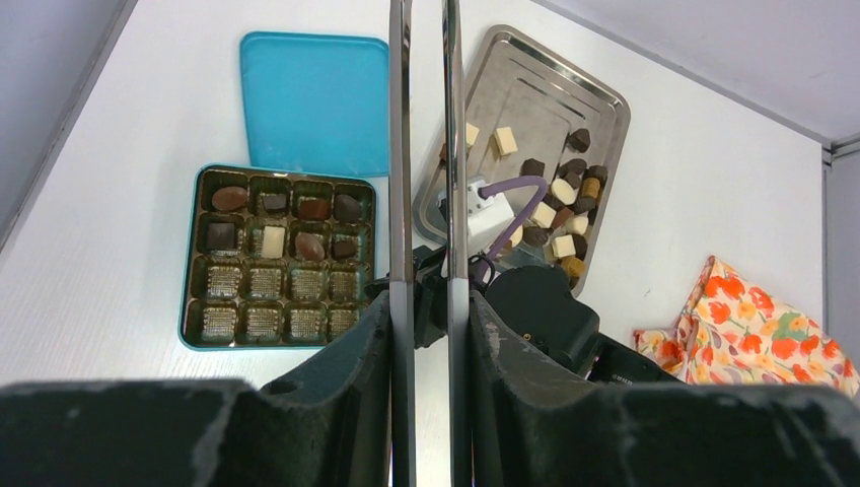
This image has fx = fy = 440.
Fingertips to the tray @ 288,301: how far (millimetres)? 340
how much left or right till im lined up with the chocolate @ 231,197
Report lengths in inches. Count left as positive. 8.3
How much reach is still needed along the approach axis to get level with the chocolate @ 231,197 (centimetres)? 25.0
